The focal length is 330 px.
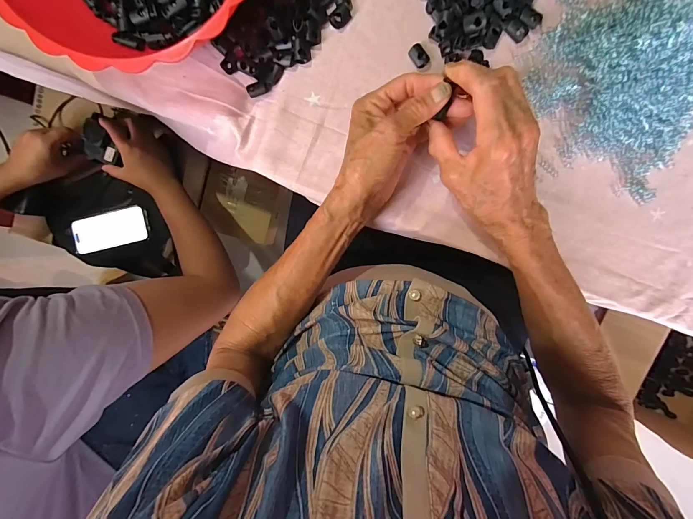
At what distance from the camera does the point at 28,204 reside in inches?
25.01

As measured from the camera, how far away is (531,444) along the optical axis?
0.256 metres

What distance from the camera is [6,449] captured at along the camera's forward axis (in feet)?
1.036

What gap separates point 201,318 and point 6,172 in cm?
42.2

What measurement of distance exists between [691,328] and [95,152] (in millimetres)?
940

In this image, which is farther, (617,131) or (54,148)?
(54,148)

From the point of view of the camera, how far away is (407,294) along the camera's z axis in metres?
0.337

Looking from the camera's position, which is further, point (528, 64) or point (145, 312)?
point (145, 312)

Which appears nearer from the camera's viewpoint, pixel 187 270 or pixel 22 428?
pixel 22 428

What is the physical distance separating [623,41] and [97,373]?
0.606m

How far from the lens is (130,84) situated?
351 mm

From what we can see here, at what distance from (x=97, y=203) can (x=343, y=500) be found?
757 mm

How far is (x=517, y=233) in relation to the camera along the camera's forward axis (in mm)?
281

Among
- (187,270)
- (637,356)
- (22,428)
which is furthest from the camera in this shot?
(637,356)

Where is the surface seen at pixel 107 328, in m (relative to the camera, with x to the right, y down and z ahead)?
(-0.273, 0.078, 0.377)

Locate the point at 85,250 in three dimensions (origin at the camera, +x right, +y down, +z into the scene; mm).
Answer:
(-516, -18, 654)

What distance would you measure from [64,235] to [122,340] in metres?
0.441

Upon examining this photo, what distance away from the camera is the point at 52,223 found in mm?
670

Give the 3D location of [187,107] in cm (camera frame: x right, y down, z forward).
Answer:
(-16.6, -16.0, 34.5)

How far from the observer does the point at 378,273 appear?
394 mm

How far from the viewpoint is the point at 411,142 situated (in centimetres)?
31.7

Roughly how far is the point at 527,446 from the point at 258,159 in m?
0.351

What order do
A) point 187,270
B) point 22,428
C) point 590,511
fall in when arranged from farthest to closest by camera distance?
point 187,270, point 22,428, point 590,511
